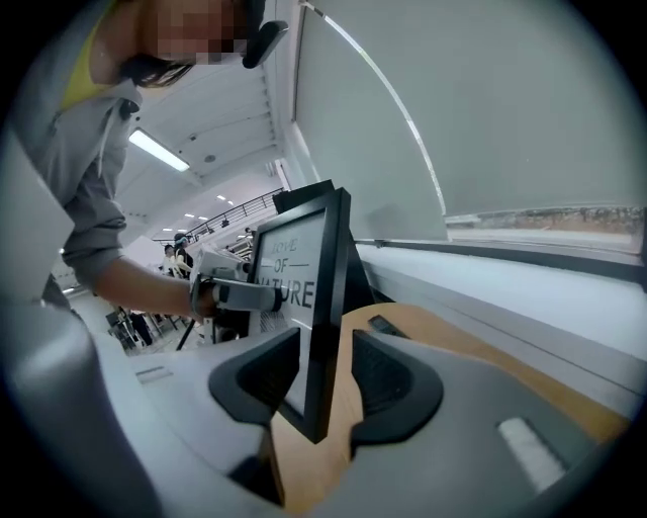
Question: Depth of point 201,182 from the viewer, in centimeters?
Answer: 314.3cm.

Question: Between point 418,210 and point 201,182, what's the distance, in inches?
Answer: 185.0in.

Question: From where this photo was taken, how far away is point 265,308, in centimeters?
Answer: 14.3cm.

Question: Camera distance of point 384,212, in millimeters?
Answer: 1113mm.

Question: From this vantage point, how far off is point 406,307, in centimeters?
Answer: 41.2cm.

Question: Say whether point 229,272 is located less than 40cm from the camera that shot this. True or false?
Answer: True.

